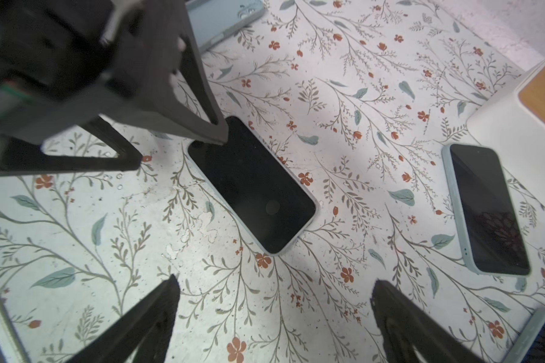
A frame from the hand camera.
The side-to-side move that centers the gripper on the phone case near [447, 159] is 219mm to the right.
